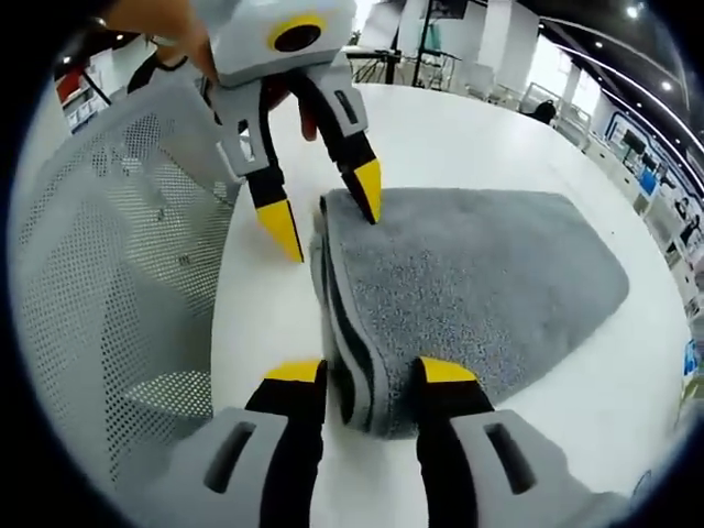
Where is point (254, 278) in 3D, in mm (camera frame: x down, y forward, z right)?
(16, 153, -79)

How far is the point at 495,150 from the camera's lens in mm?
338

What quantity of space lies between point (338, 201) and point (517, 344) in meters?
0.18

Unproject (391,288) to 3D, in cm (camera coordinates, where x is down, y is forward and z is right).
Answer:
(2.0, 14.5, 1.7)

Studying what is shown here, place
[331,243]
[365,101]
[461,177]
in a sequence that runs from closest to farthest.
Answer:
1. [331,243]
2. [461,177]
3. [365,101]

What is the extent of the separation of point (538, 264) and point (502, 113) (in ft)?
2.43

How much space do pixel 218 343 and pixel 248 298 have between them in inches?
1.51

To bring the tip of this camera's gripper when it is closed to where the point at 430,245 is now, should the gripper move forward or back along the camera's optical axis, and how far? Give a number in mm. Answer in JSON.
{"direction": "forward", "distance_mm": 41}

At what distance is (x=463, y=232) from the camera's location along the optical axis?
178 millimetres

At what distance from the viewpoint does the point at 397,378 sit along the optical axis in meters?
0.11

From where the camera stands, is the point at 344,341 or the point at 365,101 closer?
the point at 344,341

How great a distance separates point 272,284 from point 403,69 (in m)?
2.40

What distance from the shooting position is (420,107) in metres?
0.45

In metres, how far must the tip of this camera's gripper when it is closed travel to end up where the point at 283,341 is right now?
0.06

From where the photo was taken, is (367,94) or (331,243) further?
(367,94)

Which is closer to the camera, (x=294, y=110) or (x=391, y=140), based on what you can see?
(x=391, y=140)

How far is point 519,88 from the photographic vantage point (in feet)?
8.76

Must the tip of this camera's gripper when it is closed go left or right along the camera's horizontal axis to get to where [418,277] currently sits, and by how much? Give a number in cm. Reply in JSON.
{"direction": "right", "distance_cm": 2.5}

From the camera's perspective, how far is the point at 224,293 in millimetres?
144

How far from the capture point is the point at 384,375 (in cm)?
10.6

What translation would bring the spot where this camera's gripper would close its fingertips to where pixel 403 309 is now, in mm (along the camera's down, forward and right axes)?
(-24, 8, 12)

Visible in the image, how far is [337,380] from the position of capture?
11.9 centimetres

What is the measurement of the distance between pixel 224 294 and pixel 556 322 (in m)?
0.25

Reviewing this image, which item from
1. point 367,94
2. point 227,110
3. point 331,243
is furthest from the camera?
point 367,94

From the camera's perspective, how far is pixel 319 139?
0.29 metres

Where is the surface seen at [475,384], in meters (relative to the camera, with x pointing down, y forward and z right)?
(0.053, 0.077, 0.046)

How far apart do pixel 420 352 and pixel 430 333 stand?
0.043 feet
